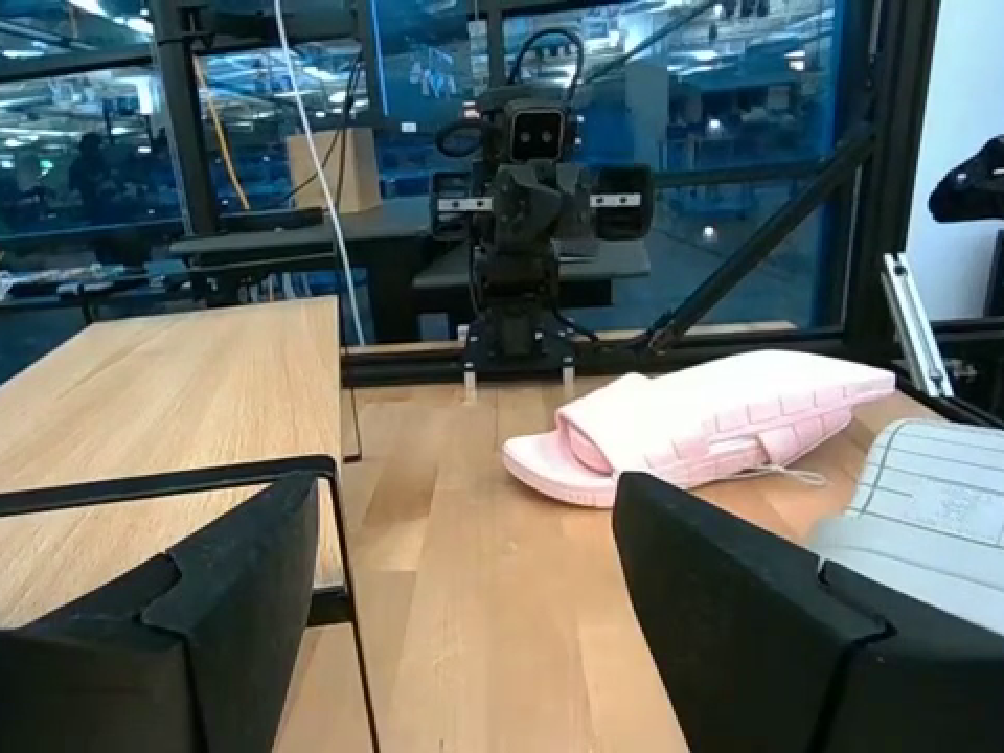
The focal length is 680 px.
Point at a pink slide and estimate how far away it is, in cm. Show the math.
Location: (718, 419)
Opposite edges: (508, 467), (892, 376)
Apparent size = √((892 − 508)² + (467 − 376)²) = 395 px
True size ≈ 29.9 cm
Distance from the camera = focal length × true size ÷ apparent size = 680 × 29.9 ÷ 395 = 51.5 cm
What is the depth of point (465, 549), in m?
0.447
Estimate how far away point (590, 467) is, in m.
0.491
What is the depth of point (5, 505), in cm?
23.8
